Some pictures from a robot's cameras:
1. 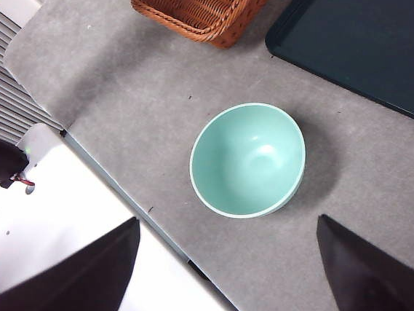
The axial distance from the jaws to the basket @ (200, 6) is 43.5cm.
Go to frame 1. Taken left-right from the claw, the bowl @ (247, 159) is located 2.2cm to the right.
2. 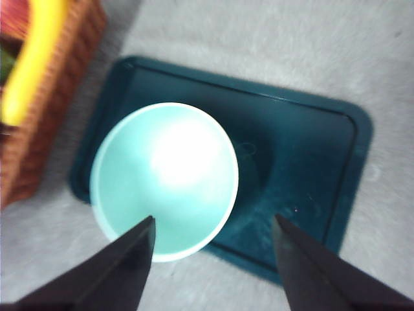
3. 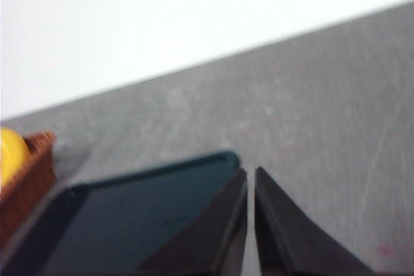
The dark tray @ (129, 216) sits 32.3cm from the gripper's fingertips.
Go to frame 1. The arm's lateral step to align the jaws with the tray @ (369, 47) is 15.9cm to the right.
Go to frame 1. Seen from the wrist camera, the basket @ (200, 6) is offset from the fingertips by 4.2cm to the left.
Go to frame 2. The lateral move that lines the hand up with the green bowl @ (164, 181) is 4.6cm to the left.
